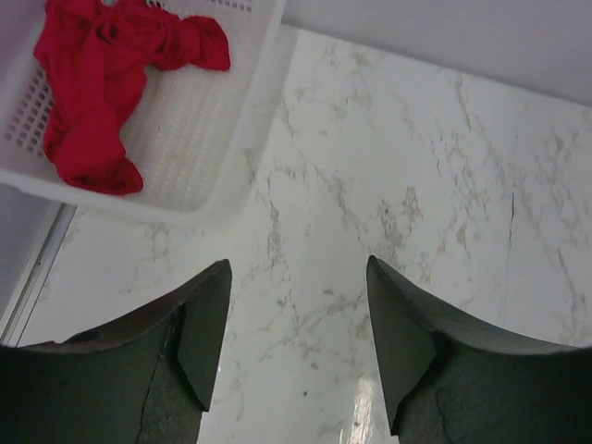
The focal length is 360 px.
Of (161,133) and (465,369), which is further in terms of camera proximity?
(161,133)

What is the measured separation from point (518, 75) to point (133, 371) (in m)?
0.68

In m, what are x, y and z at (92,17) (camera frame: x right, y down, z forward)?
(-0.248, -0.245, 0.424)

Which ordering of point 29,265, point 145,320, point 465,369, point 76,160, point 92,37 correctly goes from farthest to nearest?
point 29,265 → point 92,37 → point 76,160 → point 145,320 → point 465,369

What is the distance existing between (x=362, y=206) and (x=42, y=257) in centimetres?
42.2

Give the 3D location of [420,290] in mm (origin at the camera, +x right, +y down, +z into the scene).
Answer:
(35, 20, 106)

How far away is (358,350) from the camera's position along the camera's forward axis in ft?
1.49

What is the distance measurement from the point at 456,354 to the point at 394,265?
1.423 feet

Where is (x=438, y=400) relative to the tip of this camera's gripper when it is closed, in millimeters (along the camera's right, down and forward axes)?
(30, 17, -76)

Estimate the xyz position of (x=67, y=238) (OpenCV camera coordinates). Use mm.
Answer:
(-298, 19, 458)

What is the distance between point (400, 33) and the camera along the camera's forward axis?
1.791 feet

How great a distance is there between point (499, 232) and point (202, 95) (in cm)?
47.0

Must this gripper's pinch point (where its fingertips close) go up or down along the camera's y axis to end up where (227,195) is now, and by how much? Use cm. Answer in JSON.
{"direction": "up", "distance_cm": 5.6}

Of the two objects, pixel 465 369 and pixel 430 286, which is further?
pixel 430 286

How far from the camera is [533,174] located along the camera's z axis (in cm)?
54.3

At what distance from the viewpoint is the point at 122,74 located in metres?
0.44

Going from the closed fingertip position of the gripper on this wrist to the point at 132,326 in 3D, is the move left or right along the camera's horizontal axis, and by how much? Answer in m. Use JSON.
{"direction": "left", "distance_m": 0.037}

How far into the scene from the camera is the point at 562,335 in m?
0.48

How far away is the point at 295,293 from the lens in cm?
46.5

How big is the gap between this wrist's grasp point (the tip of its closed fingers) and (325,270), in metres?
0.33

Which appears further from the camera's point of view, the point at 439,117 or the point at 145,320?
the point at 439,117

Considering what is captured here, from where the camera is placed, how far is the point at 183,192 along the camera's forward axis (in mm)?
483

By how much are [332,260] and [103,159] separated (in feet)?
0.98

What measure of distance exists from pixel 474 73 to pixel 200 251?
0.51 meters

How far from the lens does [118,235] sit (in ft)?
1.52

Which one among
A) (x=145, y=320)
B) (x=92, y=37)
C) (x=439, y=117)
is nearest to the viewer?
(x=145, y=320)

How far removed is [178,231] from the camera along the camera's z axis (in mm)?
472
